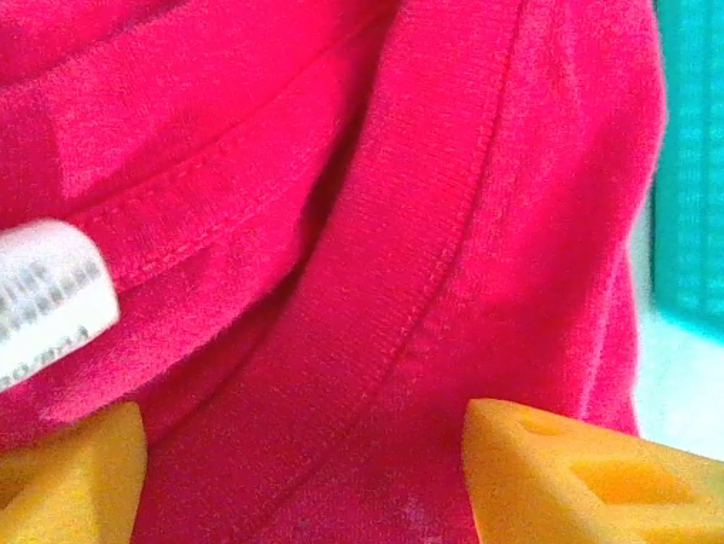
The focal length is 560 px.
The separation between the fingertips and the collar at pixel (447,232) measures 4.0 cm.
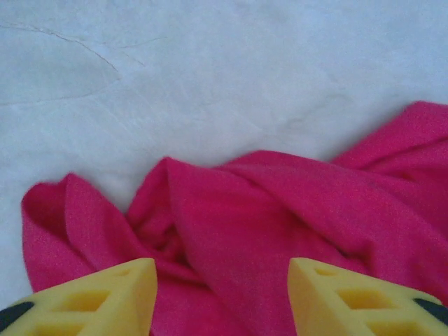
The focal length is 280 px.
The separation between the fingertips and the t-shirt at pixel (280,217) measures 8.4 cm.
